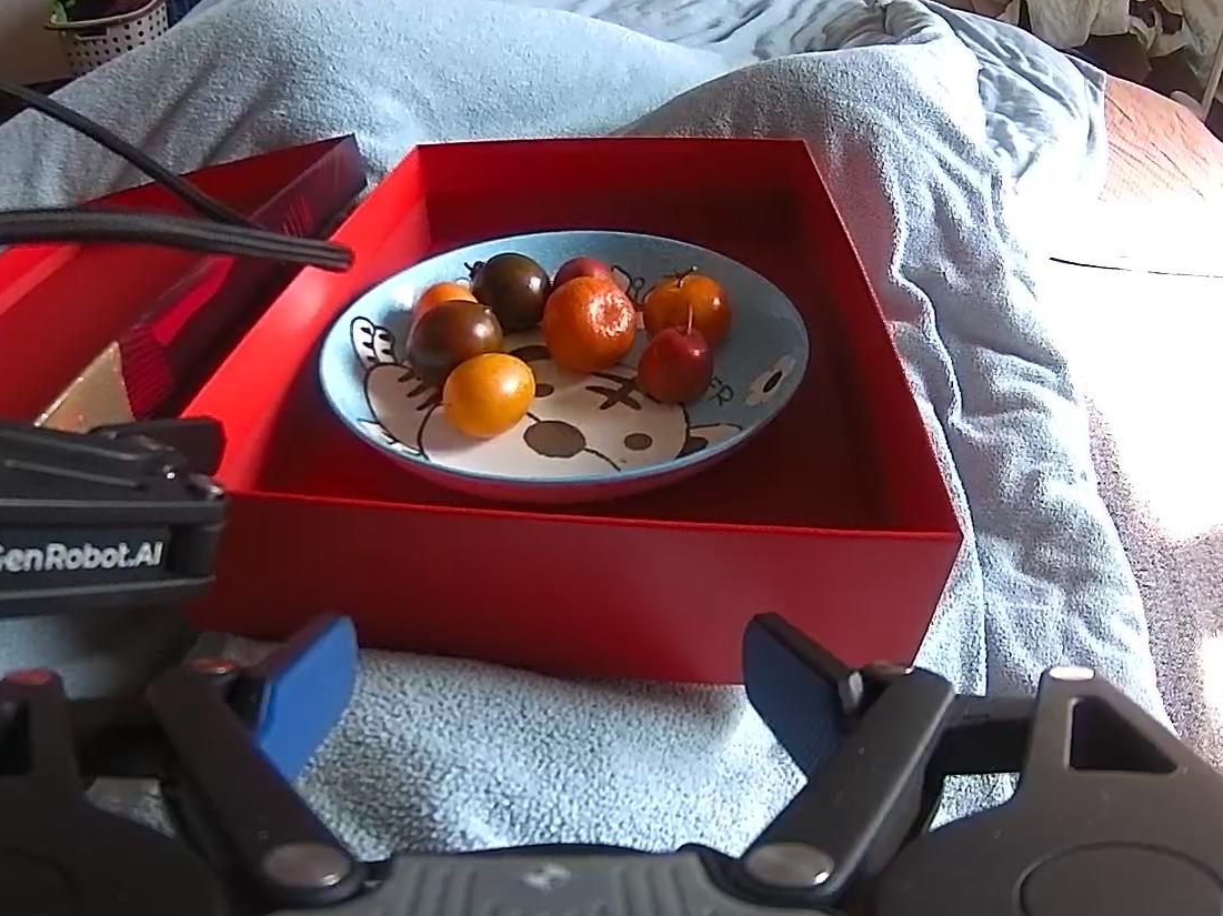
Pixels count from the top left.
Looking at this image, is the orange at pixel (589, 316) too wide for a gripper whose fingers open to 3 in?
No.
Which is true of the orange at pixel (589, 316) compared with the box at pixel (551, 603): it is farther from the camera, or it is closer to the camera?
farther
If the robot picked up the blue cartoon plate at pixel (594, 438), which way would it have to carry it in the image to reach the box at pixel (551, 603), down or up?
down
Relative to the photo, should the box at pixel (551, 603) be pushed down or up so it arrives at the orange at pixel (589, 316)?
up
Is the blue cartoon plate at pixel (594, 438) supposed to come closer to the camera or go farther from the camera to get to the box at pixel (551, 603)?
closer
